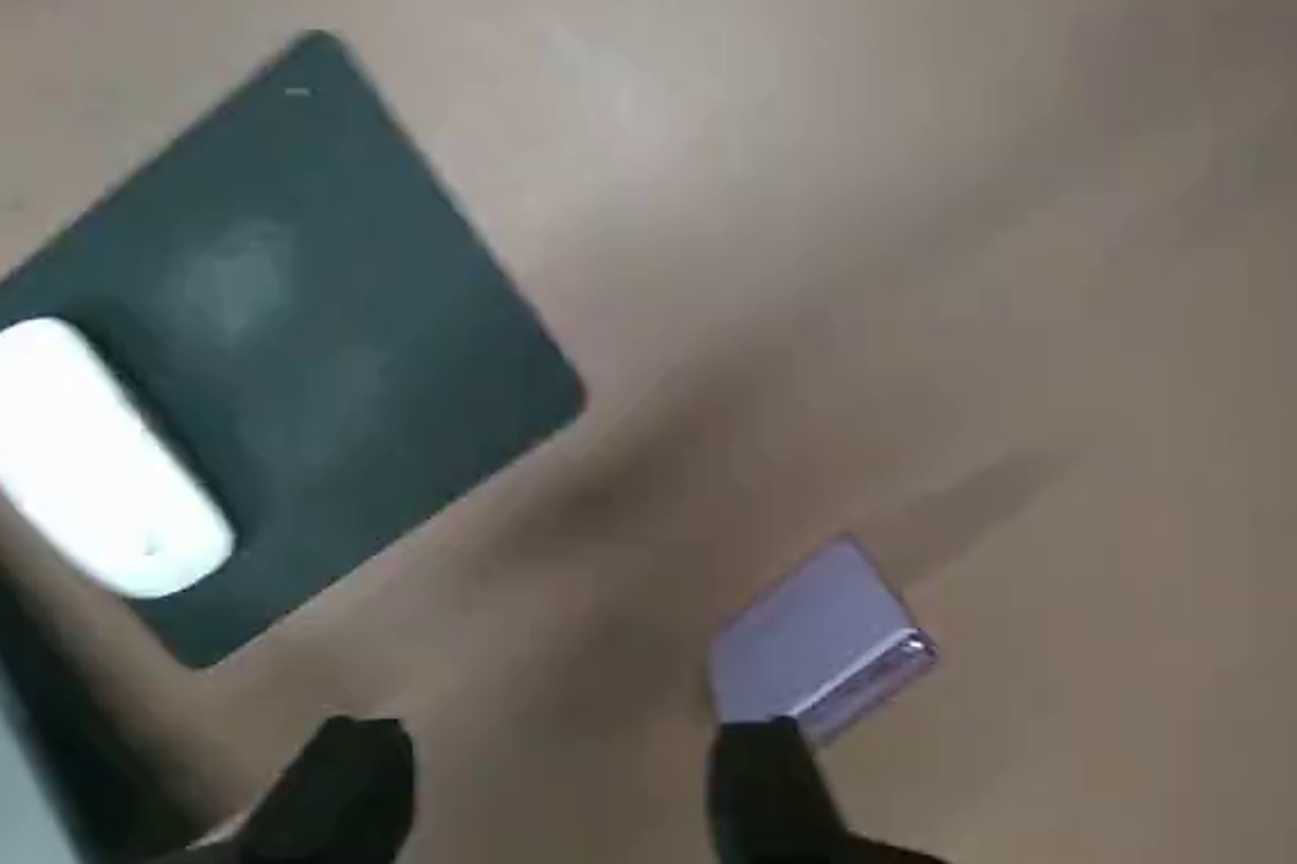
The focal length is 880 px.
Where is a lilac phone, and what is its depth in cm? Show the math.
Location: (826, 645)
Edge pixels: (721, 719), (894, 594)
Apparent size = sqrt((894 - 721)^2 + (719 - 594)^2) = 213 px
Actual size ≈ 7.5 cm
Depth = focal length * actual size / apparent size = 880 * 7.5 / 213 = 31.0 cm
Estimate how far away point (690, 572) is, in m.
0.358
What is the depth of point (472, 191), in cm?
31.7
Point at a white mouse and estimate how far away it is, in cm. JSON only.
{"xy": [46, 413], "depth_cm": 31.5}
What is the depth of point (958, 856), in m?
0.399
